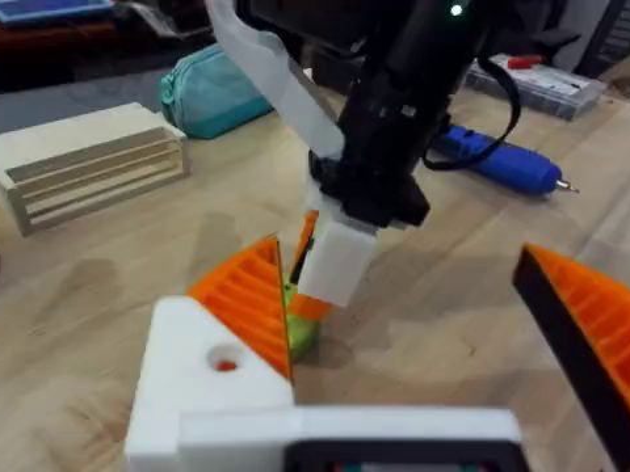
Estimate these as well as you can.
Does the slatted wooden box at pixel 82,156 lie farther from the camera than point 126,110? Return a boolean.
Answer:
false
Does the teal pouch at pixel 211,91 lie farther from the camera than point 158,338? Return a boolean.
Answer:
true
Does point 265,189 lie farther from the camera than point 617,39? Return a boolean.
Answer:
false
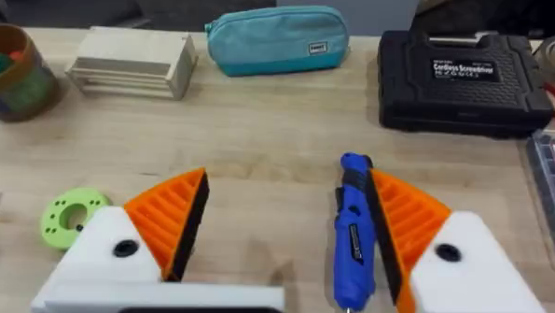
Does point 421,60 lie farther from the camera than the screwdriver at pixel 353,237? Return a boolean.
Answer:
true
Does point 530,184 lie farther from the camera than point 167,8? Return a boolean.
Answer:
false
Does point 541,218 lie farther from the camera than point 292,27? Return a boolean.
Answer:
false
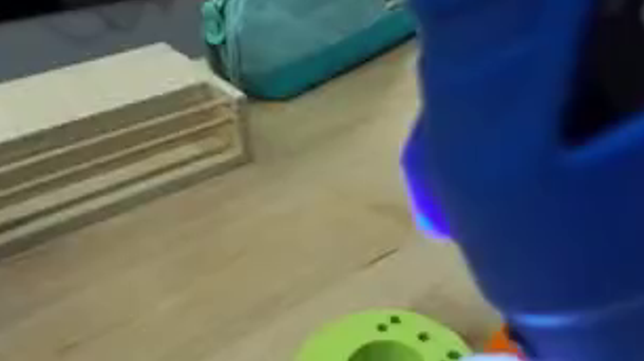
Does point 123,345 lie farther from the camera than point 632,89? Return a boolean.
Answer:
true
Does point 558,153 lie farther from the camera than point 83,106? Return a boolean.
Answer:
false
